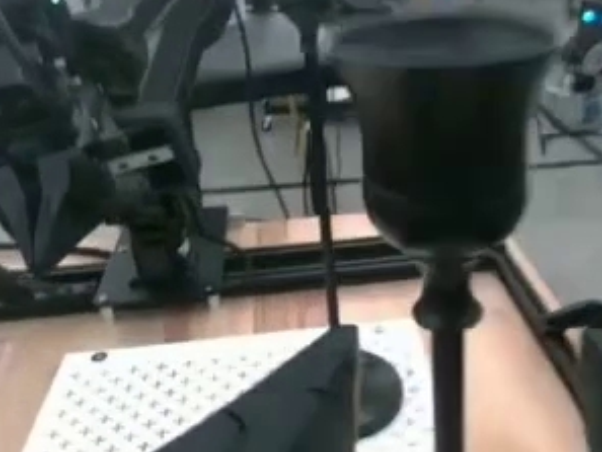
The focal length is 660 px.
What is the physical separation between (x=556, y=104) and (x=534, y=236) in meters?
1.32

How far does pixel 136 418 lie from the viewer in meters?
0.37

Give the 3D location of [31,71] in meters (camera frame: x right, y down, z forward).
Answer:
(-0.164, -0.096, 0.448)

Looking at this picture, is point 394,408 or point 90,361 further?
point 90,361

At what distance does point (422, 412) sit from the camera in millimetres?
341

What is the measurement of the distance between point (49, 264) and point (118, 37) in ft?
0.68

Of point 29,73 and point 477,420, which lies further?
point 477,420

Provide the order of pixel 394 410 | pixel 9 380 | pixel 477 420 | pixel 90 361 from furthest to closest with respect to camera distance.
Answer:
pixel 9 380 > pixel 477 420 > pixel 90 361 > pixel 394 410

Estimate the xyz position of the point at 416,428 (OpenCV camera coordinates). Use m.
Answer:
(0.060, 0.104, 0.331)

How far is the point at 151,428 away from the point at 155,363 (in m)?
0.06

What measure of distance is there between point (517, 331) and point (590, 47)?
3.41 metres

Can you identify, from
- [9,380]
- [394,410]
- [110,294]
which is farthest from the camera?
[110,294]

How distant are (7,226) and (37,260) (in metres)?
0.04

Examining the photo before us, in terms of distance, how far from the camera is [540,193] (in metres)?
2.90

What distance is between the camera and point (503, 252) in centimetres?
73.0

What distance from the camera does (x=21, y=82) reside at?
1.444 ft

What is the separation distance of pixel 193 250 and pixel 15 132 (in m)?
0.31

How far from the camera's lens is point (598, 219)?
8.624 ft

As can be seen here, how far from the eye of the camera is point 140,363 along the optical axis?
0.41 meters

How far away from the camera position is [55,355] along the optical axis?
0.66 metres

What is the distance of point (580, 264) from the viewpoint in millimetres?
2328

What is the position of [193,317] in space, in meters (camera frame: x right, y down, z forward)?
(-0.106, 0.094, 0.702)

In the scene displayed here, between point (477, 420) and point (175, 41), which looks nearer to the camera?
point (477, 420)
